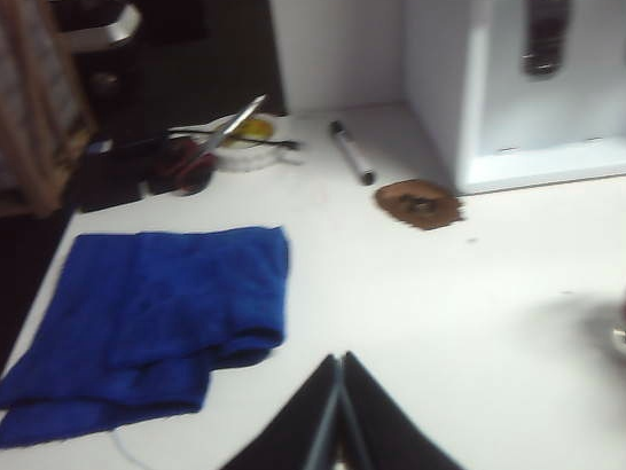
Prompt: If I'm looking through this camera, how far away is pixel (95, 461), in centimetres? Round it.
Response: 39 cm

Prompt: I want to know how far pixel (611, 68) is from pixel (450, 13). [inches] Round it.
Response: 7 in

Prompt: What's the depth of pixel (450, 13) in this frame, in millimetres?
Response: 534 mm

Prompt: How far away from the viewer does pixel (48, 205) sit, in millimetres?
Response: 2341 mm

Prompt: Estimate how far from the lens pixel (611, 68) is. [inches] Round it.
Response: 21 in

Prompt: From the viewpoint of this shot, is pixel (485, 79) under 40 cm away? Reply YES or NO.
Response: NO

